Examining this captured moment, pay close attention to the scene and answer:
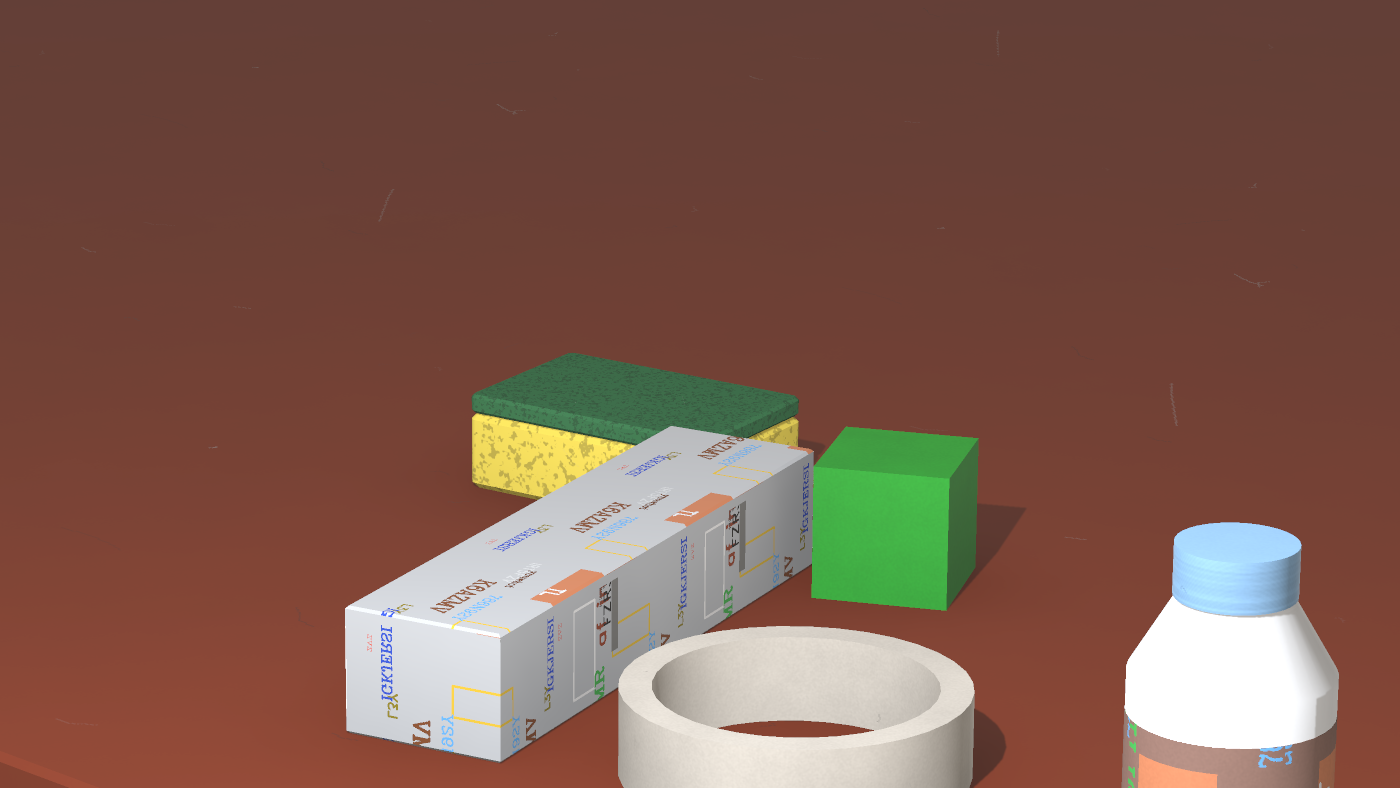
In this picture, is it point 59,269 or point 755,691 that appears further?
point 59,269

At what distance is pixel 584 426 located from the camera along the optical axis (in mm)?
1562

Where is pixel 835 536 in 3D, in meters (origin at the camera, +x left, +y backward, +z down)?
(-0.039, -1.489, 0.041)

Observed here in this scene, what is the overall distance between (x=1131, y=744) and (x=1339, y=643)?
24.8 centimetres

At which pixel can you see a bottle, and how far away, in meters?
(1231, 672), 1.209 meters

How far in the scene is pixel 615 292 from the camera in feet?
5.91

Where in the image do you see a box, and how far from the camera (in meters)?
(576, 592), 1.392 meters

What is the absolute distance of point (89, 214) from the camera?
1.90 metres

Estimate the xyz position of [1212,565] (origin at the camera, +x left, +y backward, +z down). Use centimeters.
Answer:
(-12.0, -120.9, 4.0)

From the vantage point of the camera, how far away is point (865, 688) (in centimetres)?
139.2

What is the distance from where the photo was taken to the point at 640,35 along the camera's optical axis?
2179 mm

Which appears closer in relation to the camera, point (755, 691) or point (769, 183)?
point (755, 691)

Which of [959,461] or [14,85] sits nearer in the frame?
[959,461]

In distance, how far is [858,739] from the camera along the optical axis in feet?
4.33

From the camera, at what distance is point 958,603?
58.78 inches

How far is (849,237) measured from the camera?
6.149 ft

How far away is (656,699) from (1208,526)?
0.18 m

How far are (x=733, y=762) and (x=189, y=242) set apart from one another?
59.5 centimetres

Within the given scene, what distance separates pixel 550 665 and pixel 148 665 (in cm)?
12.5
